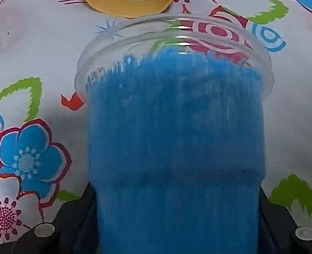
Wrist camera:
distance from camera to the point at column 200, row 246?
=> ~7.6 cm
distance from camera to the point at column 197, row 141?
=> ~8.0 cm
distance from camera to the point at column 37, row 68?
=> ~15.8 cm
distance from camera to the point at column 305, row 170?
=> ~13.9 cm
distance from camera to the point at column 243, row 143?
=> ~8.4 cm
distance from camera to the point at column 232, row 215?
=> ~8.0 cm
